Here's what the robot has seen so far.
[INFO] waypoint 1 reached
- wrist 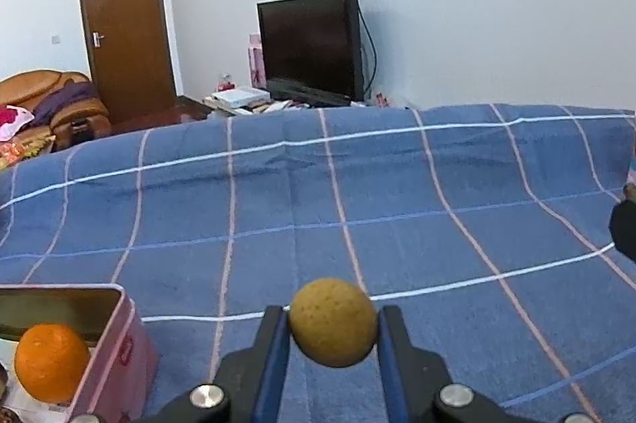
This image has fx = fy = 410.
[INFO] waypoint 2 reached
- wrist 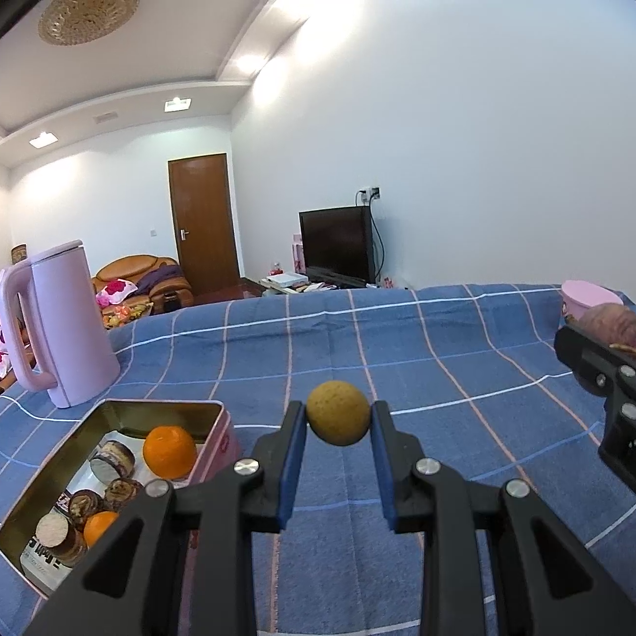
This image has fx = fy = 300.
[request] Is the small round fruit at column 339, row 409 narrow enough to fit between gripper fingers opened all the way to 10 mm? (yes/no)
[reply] No.
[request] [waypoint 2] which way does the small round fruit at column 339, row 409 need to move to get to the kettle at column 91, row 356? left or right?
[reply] left
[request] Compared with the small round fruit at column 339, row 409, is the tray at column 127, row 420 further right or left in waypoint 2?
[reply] left
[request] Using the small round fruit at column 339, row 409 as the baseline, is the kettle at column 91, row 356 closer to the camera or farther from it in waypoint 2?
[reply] farther
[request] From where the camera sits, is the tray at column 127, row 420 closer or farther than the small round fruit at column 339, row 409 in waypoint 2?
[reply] farther
